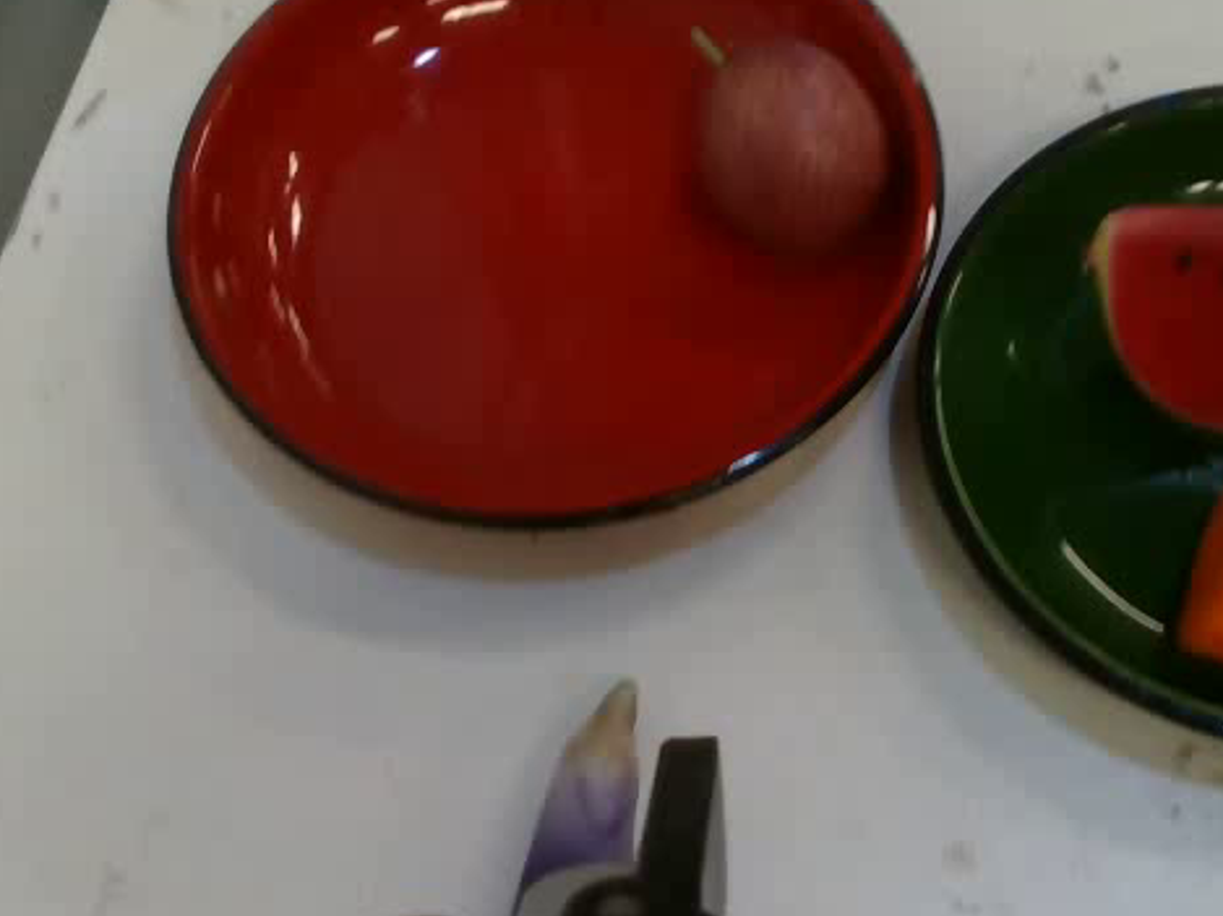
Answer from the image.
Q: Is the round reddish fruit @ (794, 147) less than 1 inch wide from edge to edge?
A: no
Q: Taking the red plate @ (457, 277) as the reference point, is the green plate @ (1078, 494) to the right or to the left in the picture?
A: right
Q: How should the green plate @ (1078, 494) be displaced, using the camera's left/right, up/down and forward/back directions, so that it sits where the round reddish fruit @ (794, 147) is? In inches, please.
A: 3.5 inches to the left; 4.2 inches up; 0.2 inches back
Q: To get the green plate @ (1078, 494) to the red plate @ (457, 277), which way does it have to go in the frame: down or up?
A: up
